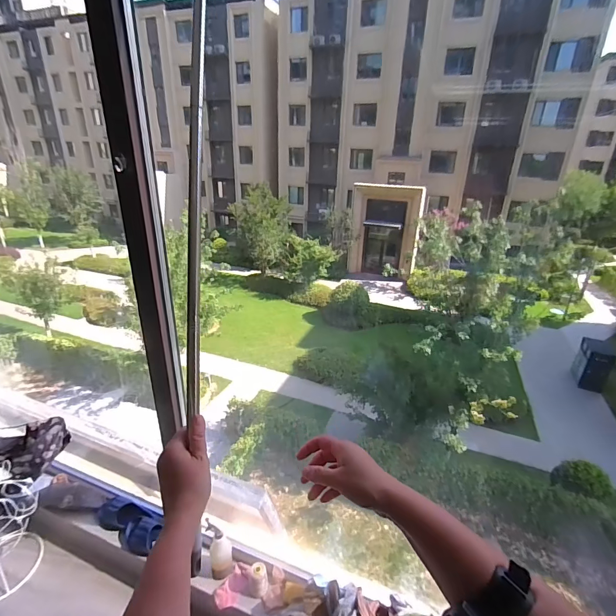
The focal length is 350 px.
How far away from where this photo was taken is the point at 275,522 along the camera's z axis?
5.432 feet

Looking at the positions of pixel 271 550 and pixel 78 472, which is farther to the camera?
pixel 78 472

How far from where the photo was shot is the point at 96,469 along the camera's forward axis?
5.774 feet

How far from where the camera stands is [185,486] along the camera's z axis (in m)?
0.44

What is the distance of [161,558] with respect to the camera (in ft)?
1.28

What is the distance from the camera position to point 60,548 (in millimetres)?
1475

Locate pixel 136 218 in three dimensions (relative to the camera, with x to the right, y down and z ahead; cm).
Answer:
(-46.1, -24.0, 93.4)

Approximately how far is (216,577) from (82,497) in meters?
0.68

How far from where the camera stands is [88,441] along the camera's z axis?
1.80 metres

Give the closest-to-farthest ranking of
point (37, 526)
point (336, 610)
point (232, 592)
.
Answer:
point (336, 610)
point (232, 592)
point (37, 526)

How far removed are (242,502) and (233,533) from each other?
161 mm

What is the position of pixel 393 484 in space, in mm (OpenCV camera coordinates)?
(104, 215, 422)

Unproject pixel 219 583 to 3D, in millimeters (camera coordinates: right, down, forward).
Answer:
(-333, 1035, 1307)

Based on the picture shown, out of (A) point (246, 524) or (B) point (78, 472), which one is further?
(B) point (78, 472)

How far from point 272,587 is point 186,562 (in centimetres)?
112.3

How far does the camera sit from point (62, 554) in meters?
1.48

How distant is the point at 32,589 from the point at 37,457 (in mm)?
518

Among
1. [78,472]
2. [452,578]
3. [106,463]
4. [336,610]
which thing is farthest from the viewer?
[106,463]

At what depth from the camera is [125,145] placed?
2.821 ft

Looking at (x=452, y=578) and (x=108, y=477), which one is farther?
(x=108, y=477)

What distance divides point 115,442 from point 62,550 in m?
0.45

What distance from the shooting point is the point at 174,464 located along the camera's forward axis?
18.08 inches

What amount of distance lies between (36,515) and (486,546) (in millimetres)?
1779
